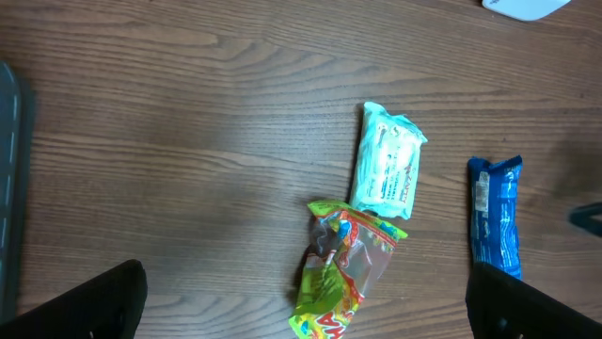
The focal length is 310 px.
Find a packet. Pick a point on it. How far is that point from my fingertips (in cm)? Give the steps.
Where the fingertips would meet: pixel (299, 278), depth ≈ 9.5 cm
Packet: pixel (383, 191), depth ≈ 34.1 cm
Forward = object depth - fingertip depth = 34.1 - 9.5 = 24.6 cm
Right of the fingertips ≈ 9.1 cm
Down from the fingertips ≈ -1.0 cm
Distance = √(forward² + right² + down²) = √(24.6² + 9.1² + (-1.0)²) = 26.2 cm
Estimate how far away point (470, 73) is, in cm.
38.7
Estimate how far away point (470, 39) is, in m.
0.384
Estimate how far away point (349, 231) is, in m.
0.301
